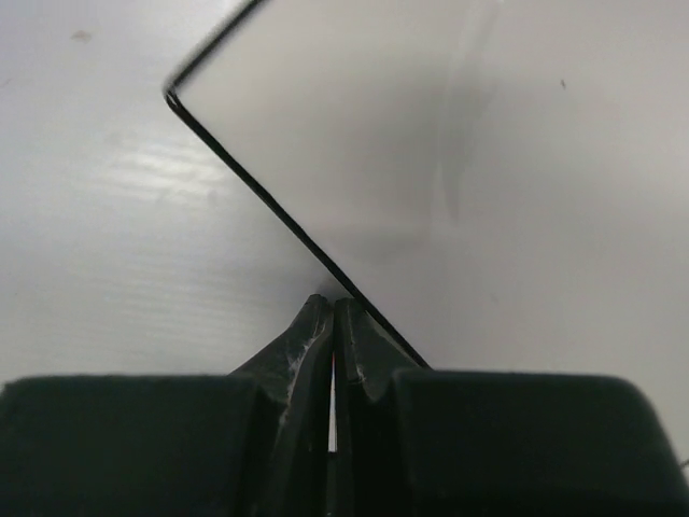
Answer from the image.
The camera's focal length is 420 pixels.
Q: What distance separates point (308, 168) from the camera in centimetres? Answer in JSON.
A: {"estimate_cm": 13.0}
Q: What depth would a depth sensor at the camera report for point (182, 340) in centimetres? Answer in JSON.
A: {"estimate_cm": 15.3}
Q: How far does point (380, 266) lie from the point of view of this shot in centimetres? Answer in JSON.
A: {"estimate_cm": 14.3}
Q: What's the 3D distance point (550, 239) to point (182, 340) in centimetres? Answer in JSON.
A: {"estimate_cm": 13.3}
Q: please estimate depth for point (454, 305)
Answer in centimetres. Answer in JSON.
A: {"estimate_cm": 14.9}
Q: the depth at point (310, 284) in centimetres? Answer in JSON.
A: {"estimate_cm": 14.5}
